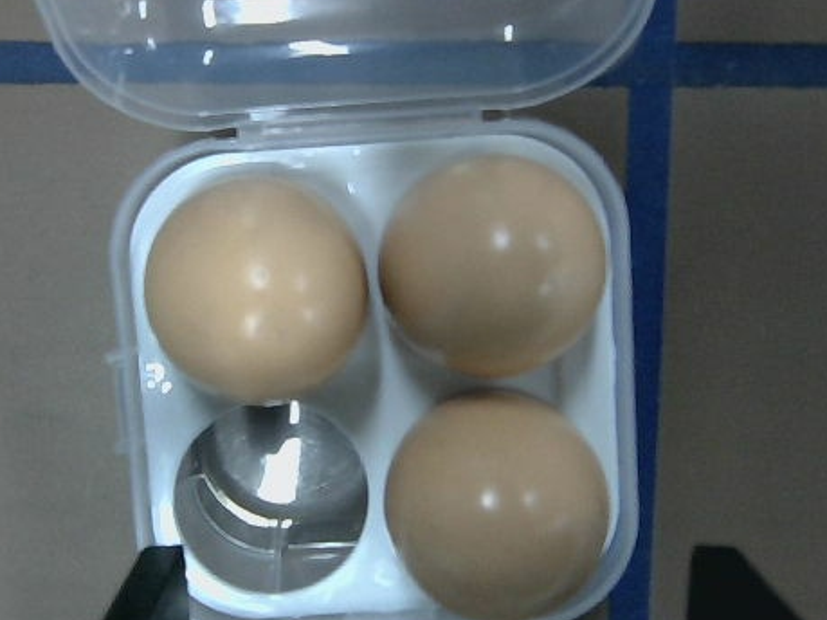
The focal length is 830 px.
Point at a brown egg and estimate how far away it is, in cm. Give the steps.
Pixel: (496, 485)
Edge pixels: (416, 425), (579, 588)
Apparent span = sqrt((579 - 416)^2 + (588 - 425)^2) = 231 px
Actual span: about 4.1 cm
Depth = focal length * actual span / apparent span = 830 * 4.1 / 231 = 14.7 cm
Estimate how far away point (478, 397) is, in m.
0.161
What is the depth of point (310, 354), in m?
0.145
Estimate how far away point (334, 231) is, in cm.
15.2
